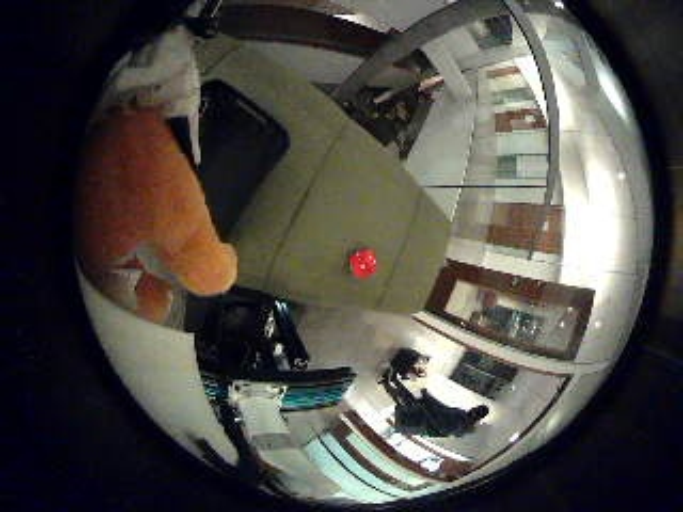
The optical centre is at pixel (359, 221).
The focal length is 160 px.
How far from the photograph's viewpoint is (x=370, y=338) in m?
1.39

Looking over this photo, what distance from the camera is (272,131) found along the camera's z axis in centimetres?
36.1

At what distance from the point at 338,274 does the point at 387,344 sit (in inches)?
64.74

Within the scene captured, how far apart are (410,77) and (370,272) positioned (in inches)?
250.87

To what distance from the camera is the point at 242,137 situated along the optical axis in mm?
373

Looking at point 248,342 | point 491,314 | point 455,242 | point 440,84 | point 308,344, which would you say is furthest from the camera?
point 440,84

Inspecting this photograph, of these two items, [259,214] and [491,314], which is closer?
[259,214]

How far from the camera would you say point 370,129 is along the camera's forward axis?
4457 millimetres

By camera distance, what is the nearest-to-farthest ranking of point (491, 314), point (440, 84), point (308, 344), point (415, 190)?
1. point (415, 190)
2. point (308, 344)
3. point (491, 314)
4. point (440, 84)

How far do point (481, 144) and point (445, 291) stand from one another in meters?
2.82

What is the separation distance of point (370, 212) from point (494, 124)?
380.2 cm

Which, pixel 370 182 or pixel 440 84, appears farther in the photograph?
pixel 440 84

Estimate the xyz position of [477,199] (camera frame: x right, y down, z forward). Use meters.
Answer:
(1.816, -0.272, 2.122)

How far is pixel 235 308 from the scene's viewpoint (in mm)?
476

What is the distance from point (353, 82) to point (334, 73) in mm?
734

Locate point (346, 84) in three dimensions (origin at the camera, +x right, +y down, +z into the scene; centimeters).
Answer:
(-45.3, -425.8, 412.5)

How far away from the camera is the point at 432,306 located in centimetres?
182.6

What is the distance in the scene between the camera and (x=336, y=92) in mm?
4263

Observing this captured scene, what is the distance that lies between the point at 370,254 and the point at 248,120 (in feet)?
2.12

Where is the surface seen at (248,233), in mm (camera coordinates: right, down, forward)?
(-348, 52, 425)

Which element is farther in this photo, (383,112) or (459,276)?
(383,112)

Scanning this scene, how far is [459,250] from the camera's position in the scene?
198.8 cm

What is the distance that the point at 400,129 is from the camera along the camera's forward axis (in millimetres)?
4696
